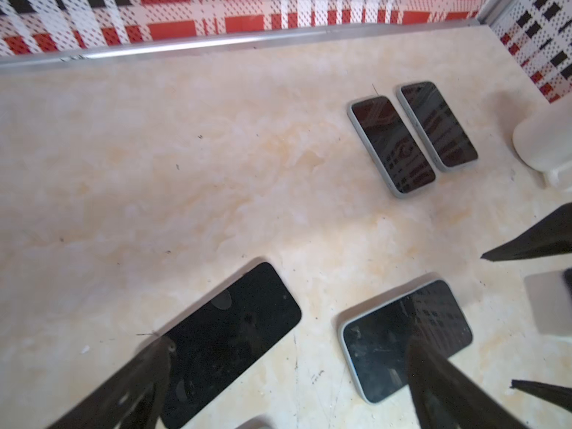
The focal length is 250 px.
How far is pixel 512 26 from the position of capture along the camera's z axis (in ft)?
1.763

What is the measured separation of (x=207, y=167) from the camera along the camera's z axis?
30.2 centimetres

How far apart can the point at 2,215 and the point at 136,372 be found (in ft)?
0.958

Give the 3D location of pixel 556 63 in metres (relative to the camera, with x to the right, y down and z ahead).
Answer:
(0.545, -0.286, 0.492)

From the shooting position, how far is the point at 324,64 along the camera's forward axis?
39.7 cm

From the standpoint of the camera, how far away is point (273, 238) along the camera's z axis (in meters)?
0.286

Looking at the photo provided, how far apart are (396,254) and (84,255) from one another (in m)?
0.339

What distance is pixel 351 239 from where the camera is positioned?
0.992 feet

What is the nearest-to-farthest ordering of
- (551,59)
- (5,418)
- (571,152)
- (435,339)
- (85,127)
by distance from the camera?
(5,418)
(435,339)
(85,127)
(571,152)
(551,59)

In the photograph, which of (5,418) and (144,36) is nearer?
(5,418)

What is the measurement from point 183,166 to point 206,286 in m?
0.135

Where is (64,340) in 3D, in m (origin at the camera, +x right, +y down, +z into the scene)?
(-0.195, 0.104, 0.223)

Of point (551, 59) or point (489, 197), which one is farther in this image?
point (551, 59)

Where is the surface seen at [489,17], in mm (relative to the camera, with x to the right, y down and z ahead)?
(454, -413, 547)

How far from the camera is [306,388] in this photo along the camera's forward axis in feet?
0.796

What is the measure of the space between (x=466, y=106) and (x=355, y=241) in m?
0.328

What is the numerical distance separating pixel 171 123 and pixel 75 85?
0.123 m

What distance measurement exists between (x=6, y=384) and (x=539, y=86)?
919 millimetres

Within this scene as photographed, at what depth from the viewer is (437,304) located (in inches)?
11.18

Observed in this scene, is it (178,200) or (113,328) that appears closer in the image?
(113,328)

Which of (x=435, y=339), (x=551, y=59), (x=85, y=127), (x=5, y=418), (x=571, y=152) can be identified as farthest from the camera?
(x=551, y=59)

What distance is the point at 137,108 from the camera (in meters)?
0.313

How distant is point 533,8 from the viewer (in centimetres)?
50.2
